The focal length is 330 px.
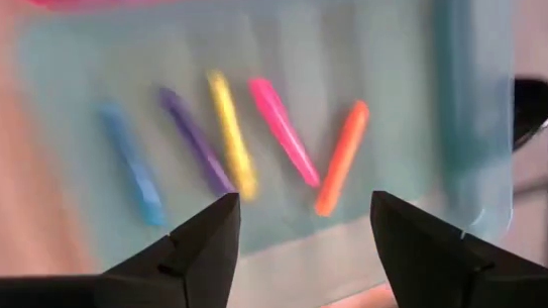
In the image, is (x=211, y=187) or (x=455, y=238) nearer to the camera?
(x=455, y=238)

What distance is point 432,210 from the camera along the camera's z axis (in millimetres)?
280

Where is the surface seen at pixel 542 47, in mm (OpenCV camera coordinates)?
(234, -92, 277)

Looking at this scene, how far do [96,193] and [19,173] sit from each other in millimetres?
45

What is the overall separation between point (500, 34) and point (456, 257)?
0.798 feet

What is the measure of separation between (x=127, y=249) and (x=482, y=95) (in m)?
0.277

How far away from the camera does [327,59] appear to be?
0.761ft

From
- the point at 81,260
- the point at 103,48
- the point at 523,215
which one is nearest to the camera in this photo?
the point at 103,48

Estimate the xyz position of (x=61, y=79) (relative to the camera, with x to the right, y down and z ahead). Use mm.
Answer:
(-128, -45, 196)

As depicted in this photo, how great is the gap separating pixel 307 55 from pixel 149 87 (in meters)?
0.107

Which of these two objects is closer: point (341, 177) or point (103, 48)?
point (103, 48)

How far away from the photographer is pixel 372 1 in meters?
0.229

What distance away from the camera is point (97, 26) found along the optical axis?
194 millimetres

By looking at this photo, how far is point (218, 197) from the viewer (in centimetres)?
23.7

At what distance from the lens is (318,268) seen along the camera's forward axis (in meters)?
0.270

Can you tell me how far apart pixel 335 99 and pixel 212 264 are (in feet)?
0.612

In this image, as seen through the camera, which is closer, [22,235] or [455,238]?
[455,238]

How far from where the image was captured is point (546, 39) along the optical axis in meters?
0.276

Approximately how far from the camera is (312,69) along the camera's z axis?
0.758 ft

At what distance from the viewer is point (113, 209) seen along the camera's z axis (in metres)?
0.221

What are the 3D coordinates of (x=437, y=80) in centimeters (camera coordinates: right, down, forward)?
(12.9, -5.8, 25.5)

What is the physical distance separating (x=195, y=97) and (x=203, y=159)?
1.63 inches

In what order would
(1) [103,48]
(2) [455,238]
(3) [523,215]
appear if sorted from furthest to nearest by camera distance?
(3) [523,215], (1) [103,48], (2) [455,238]
